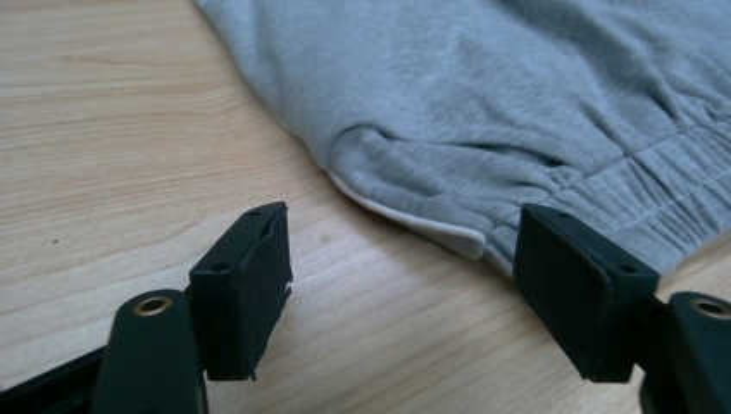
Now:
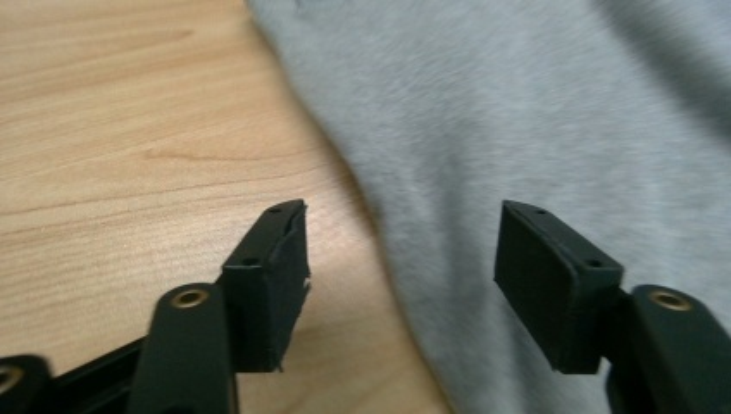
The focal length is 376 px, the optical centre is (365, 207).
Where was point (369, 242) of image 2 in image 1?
[266, 118]
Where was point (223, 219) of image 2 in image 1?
[135, 102]
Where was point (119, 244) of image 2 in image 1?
[33, 117]
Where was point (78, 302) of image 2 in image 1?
out of view
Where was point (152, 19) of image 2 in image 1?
out of view
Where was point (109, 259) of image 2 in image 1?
[21, 127]
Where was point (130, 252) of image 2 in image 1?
[43, 123]
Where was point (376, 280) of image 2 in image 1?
[271, 142]
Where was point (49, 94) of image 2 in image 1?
out of view
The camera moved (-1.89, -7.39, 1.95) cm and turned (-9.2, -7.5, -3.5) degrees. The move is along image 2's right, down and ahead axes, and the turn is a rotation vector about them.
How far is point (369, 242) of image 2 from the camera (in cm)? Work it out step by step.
Same point in image 1: (266, 118)
Lens distortion: small
Corrected for the turn = (266, 118) rotated by (9.2, 7.5, 3.5) degrees = (321, 50)
Parallax in y = 50 − 242 = -192 px
Pixels from centre = 50 − 207 = -157 px
Depth = (focal length × move down − pixels from centre × move ahead) / parallax = (376 × (-7.39) − (-157) × 1.95) / (-192) = (-2778.64 − (-306.15)) / (-192) = -2472.49 / (-192) = 12.9 cm
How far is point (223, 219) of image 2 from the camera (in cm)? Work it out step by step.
Same point in image 1: (135, 102)
Lens distortion: small
Corrected for the turn = (135, 102) rotated by (9.2, 7.5, 3.5) degrees = (195, 30)
Parallax in y = 30 − 219 = -189 px
Pixels from centre = 30 − 207 = -177 px
Depth = (focal length × move down − pixels from centre × move ahead) / parallax = (376 × (-7.39) − (-177) × 1.95) / (-189) = (-2778.64 − (-345.15)) / (-189) = -2433.49 / (-189) = 12.9 cm
